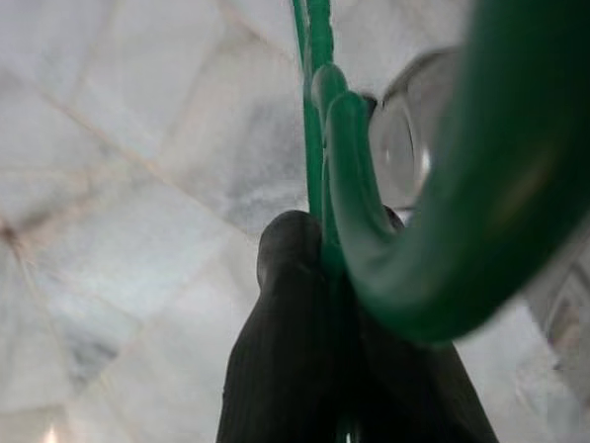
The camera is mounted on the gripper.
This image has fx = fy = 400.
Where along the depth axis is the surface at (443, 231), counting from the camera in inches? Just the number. 2.9
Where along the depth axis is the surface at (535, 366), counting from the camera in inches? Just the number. 28.1
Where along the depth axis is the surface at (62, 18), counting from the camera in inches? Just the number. 22.3
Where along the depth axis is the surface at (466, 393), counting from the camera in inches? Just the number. 2.7
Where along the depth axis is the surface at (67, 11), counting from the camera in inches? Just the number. 22.2
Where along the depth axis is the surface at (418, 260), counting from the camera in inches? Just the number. 3.0
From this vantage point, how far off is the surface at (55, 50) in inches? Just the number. 22.7
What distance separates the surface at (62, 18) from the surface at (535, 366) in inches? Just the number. 37.8
